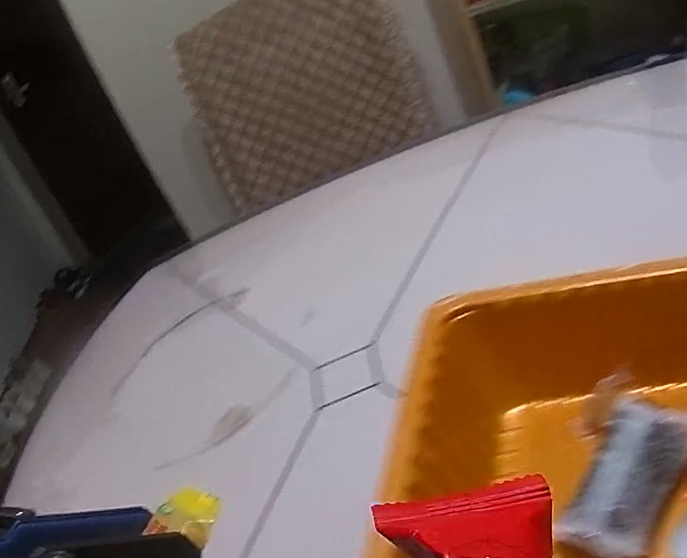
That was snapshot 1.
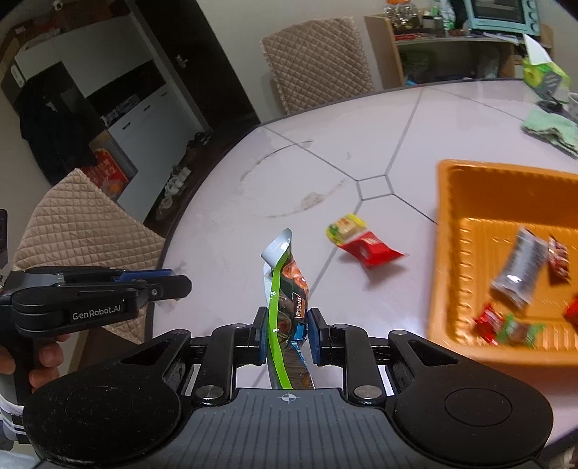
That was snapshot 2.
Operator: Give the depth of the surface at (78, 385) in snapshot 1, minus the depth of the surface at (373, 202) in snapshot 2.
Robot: 0.322 meters
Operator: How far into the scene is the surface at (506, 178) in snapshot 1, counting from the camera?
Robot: 0.622 meters
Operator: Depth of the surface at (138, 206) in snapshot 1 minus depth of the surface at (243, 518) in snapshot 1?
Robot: 2.849 meters
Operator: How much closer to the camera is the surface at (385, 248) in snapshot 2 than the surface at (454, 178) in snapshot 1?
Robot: 0.402 meters
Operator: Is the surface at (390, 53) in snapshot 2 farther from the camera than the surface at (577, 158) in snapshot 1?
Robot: Yep
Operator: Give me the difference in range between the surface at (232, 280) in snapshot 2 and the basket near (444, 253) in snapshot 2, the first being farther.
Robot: 0.164 meters
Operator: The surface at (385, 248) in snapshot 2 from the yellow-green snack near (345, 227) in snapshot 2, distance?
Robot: 0.071 meters
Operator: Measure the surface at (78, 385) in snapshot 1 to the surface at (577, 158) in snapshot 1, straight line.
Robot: 0.542 meters
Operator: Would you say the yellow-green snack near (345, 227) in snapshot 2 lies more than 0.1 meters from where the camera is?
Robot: Yep
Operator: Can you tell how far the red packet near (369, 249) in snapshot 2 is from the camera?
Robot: 0.265 meters
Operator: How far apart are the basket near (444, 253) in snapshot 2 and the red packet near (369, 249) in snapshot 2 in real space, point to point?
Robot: 0.086 meters
